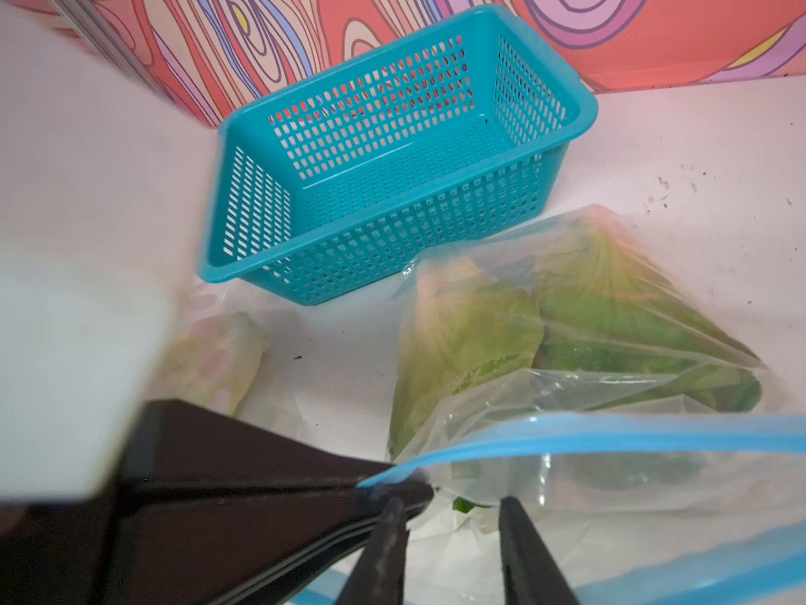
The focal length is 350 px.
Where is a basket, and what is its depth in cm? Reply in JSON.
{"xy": [400, 154], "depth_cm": 48.8}
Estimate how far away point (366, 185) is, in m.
0.473
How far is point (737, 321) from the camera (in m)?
0.278
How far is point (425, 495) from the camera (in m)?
0.120
